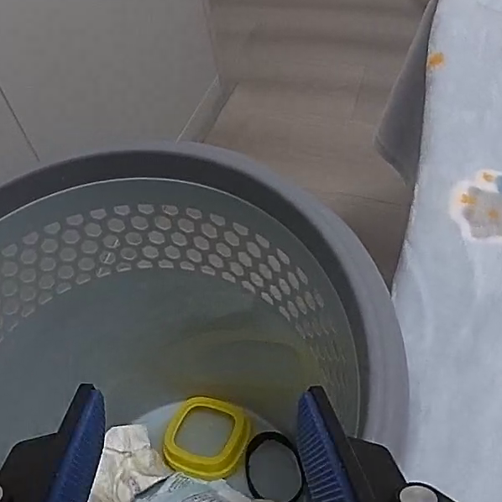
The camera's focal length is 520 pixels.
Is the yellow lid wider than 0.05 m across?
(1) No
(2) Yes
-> 2
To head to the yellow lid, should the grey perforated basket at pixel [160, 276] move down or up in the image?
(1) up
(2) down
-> 2
